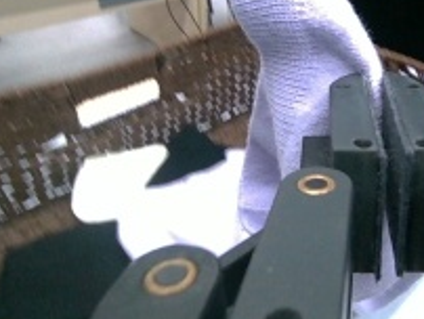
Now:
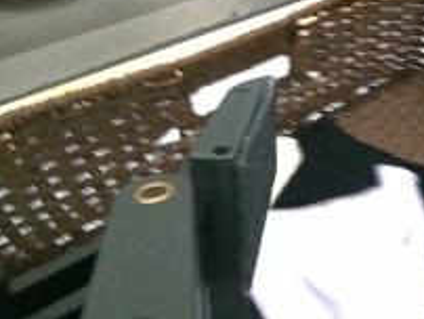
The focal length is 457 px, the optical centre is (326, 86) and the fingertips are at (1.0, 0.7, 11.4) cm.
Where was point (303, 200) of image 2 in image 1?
[168, 178]
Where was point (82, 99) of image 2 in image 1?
out of view
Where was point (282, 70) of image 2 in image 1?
[153, 92]
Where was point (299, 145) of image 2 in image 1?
[166, 147]
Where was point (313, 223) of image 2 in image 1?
[177, 192]
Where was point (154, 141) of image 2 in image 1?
[44, 144]
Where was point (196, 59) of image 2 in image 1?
[79, 77]
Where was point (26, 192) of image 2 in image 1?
out of view
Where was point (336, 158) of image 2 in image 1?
[195, 151]
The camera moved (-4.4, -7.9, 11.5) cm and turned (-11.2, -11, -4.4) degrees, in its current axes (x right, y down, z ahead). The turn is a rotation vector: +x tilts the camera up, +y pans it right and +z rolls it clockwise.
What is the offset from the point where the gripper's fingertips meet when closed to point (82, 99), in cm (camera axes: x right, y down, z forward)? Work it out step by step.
Same point in image 1: out of view, so can't triangulate
Estimated depth ≈ 25.3 cm
Right of the camera = (x - centre x) · depth / focal length = (82 - 326) · 25.3 / 457 = -13.5 cm
Down from the camera = (y - centre y) · depth / focal length = (99 - 86) · 25.3 / 457 = 0.7 cm
Offset = (right, down, depth) - fingertips = (-13.5, 0.7, 25.3) - (1.0, 0.7, 11.4) = (-14.5, 0.0, 13.9) cm
Would closing now pinch that exact spot? no
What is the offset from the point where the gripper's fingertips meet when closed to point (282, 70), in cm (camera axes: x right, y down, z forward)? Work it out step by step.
Same point in image 1: (153, 92)
Lens distortion: small
With the camera's turn undone = (153, 92) rotated by (11.2, 11, 4.4) degrees = (249, -6)
Shift in y = -6 - 70 = -76 px
Pixels from centre = -6 - 86 = -92 px
Depth = (focal length · move down - pixels from centre · move ahead) / shift = (457 · (-7.9) - (-92) · 11.5) / (-76) = (-3610.3 - (-1058)) / (-76) = -2552.3 / (-76) = 33.6 cm
Right of the camera = (x - centre x) · depth / focal length = (282 - 326) · 33.6 / 457 = -3.2 cm
Down from the camera = (y - centre y) · depth / focal length = (70 - 86) · 33.6 / 457 = -1.2 cm
Offset = (right, down, depth) - fingertips = (-3.2, -1.2, 33.6) - (1.0, 0.7, 11.4) = (-4.2, -1.9, 22.2) cm
Would closing now pinch that exact spot? no
